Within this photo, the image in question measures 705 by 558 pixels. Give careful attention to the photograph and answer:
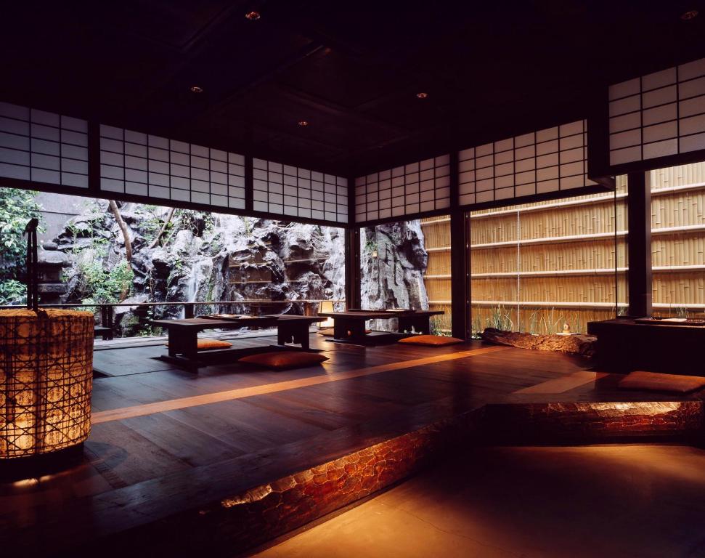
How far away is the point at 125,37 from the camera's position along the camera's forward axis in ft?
11.0

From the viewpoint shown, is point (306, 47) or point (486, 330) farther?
point (486, 330)

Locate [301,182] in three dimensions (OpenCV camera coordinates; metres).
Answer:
(-0.82, -1.56, 7.12)

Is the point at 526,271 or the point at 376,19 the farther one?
the point at 526,271

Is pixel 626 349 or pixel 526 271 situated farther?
pixel 526 271

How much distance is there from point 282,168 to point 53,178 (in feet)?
10.1

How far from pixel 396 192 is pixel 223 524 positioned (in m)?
6.20

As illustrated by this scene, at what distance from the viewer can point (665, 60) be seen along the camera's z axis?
3943 millimetres

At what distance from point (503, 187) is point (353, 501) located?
16.0ft

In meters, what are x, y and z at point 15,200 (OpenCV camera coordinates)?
(-7.19, -1.68, 9.43)

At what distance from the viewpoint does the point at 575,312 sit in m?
6.33

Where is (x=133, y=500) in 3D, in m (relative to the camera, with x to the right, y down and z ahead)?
(-0.69, 0.70, 1.40)

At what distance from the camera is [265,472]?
1.62 metres

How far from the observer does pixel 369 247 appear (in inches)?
434

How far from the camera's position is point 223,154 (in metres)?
6.19

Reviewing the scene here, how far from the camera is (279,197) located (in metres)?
6.86

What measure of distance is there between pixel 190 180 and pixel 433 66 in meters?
3.52

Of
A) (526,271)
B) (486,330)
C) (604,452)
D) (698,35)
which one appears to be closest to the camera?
(604,452)

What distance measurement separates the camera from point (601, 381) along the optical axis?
3.26 metres

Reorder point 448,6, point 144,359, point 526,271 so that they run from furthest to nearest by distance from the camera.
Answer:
point 526,271
point 144,359
point 448,6

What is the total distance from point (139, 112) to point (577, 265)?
5.99m

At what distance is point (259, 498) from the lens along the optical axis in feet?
4.93

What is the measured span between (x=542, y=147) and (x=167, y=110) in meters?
4.40
